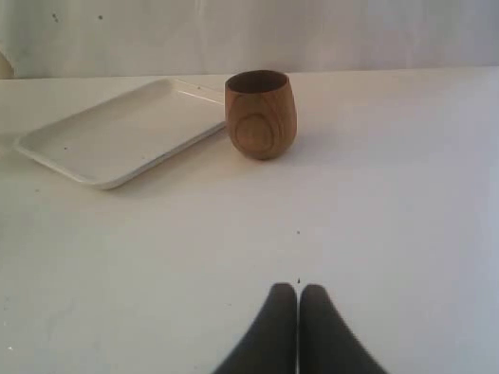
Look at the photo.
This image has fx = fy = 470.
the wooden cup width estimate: 0.069 meters
